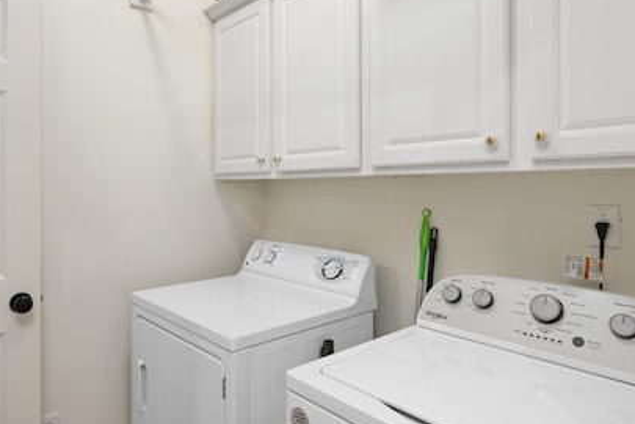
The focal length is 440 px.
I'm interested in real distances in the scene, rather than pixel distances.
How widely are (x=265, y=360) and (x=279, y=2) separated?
52.0 inches

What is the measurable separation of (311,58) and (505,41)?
2.26ft

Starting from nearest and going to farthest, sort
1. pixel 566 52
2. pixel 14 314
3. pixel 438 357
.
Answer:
pixel 566 52, pixel 438 357, pixel 14 314

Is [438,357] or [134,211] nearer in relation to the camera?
[438,357]

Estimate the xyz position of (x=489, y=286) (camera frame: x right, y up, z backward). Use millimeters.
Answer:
(497, -214, -1378)

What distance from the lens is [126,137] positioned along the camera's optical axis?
6.00ft

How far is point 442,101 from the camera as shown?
1.26 m

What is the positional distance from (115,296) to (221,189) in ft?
2.32

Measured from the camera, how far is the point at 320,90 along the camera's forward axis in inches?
62.2

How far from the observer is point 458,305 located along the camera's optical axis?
4.64 feet

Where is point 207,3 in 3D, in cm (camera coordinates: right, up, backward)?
(-54, 102, -207)

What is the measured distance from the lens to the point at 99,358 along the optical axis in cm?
180

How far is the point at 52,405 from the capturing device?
1675mm

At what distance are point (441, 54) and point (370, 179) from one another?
2.30ft

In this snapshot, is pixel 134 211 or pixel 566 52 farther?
pixel 134 211

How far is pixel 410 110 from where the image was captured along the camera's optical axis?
1.34m

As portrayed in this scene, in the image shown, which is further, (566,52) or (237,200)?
(237,200)

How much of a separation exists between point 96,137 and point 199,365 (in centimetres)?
102

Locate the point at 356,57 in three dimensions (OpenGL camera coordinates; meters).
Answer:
(0.12, 0.51, -1.46)

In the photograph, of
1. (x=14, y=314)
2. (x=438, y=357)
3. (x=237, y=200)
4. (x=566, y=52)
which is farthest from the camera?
(x=237, y=200)

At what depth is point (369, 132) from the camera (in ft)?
4.77

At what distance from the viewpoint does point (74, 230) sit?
5.57 ft

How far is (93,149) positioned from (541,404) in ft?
5.57
